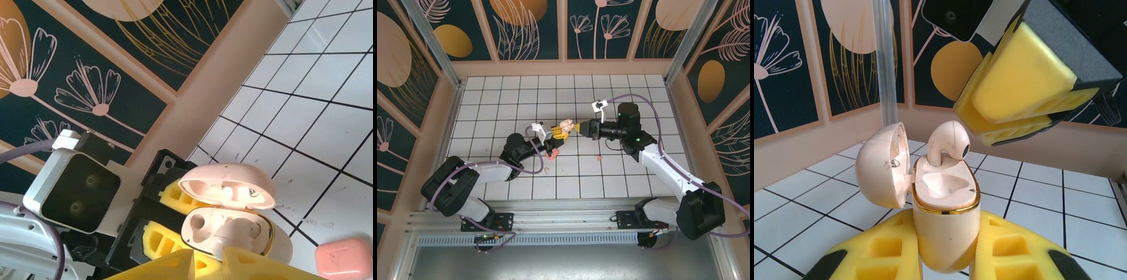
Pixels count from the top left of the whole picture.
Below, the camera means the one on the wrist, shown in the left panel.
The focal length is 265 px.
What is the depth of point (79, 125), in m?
0.68
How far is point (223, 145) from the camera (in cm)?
62.7
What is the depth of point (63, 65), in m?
0.62
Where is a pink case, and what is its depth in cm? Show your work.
Pixel: (345, 260)
Endpoints: (316, 265), (372, 256)
Size in pixels = sqrt((372 - 316)**2 + (265 - 256)**2) = 57 px
Actual size ~ 5.9 cm
Depth = focal length * actual size / size in pixels = 265 * 5.9 / 57 = 27.4 cm
